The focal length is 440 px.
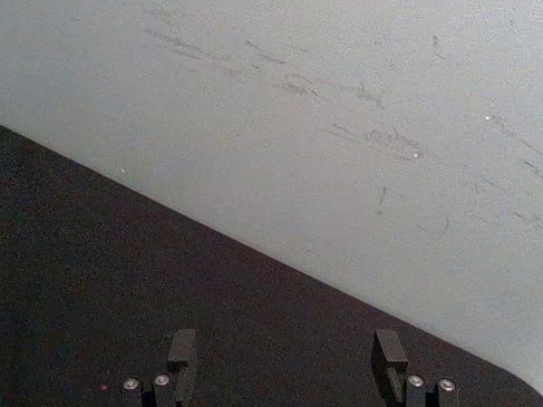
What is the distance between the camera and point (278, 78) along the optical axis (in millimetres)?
394

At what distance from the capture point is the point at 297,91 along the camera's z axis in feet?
1.292

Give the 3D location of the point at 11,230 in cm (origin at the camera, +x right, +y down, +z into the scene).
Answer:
(-21.0, 2.2, 34.9)

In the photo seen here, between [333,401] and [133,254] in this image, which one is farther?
[133,254]

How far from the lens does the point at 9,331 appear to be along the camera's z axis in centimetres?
27.5

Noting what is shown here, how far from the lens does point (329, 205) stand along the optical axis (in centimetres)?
42.5

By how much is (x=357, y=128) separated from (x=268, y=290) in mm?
165

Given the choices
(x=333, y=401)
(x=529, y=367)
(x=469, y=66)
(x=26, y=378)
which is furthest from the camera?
(x=529, y=367)

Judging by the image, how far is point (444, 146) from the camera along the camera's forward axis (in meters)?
0.378

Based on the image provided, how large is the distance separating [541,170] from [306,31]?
8.96 inches

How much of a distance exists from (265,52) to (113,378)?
11.24 inches

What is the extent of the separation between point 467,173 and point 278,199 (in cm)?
17.4

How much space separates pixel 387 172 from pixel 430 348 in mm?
171

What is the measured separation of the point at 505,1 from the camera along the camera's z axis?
1.073 ft

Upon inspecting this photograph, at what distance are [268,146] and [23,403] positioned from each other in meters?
0.278

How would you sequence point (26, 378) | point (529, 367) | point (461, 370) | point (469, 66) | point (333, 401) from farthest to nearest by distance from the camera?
point (529, 367) > point (461, 370) > point (469, 66) > point (333, 401) > point (26, 378)

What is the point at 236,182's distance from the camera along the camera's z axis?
1.448ft

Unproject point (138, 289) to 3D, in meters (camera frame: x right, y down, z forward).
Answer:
(-0.104, 0.068, 0.343)

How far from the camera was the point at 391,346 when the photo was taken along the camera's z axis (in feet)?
0.498

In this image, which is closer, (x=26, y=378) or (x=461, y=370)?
(x=26, y=378)

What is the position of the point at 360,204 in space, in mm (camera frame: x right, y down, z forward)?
(84, 1, 416)

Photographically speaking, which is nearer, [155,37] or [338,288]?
[155,37]

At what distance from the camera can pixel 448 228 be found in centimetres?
40.2
